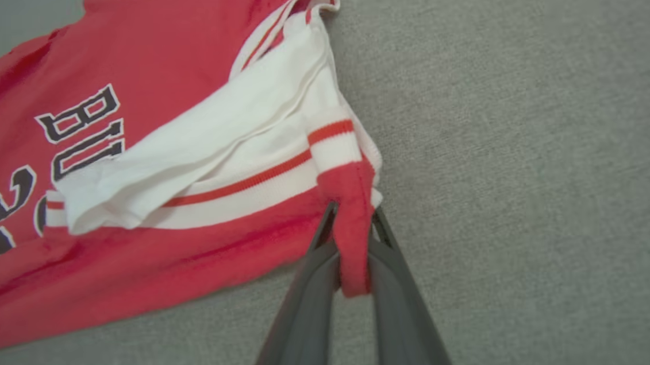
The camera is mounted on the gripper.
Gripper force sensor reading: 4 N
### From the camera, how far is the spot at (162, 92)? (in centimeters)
The depth is 17.1 cm.

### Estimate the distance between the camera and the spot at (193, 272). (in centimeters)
I'd estimate 14.0 cm.

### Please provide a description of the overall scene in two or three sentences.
A red garment with white trim, red stripes and dark lettering outlined in white lies on a plain grey surface. Part of it is folded over, showing a white section. The dark jaws of a gripper reach in from the bottom edge and meet a piece of the red fabric.

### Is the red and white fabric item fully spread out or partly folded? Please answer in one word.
Folded

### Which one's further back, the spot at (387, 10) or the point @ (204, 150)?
The spot at (387, 10) is the farther one.

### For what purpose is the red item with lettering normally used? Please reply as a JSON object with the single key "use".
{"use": "worn as clothing"}

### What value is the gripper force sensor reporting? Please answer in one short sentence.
The gripper force sensor is reporting 4 N.

